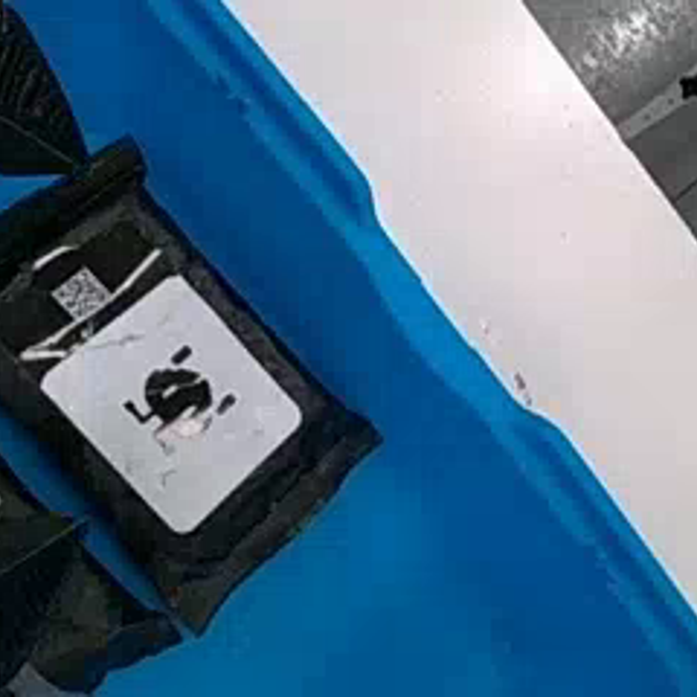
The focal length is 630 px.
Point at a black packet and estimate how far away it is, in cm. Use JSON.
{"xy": [88, 315], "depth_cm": 19.8}
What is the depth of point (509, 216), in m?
0.290
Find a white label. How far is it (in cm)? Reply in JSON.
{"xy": [164, 390], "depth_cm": 20.2}
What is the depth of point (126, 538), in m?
0.198
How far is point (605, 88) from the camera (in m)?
1.372
